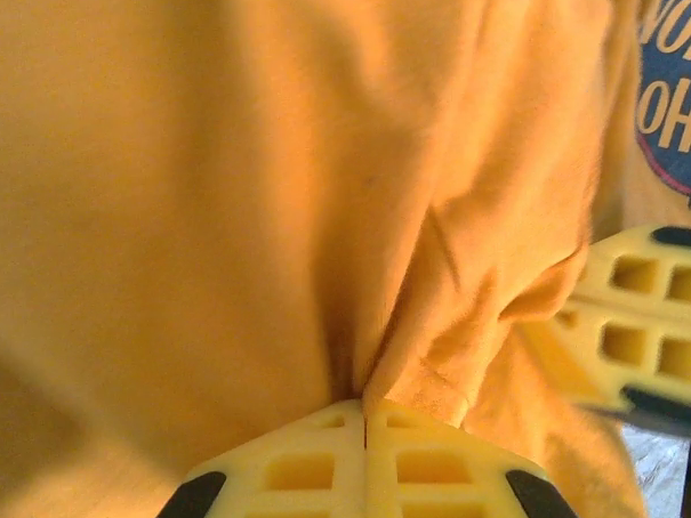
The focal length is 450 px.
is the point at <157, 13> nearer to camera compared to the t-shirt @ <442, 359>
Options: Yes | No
Yes
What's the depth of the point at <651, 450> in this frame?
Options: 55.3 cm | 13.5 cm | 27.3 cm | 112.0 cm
27.3 cm
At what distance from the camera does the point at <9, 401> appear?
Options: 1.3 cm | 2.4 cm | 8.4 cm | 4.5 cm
8.4 cm
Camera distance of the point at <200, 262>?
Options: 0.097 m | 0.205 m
0.097 m
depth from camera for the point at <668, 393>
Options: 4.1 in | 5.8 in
4.1 in
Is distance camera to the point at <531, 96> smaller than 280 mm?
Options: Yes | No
Yes
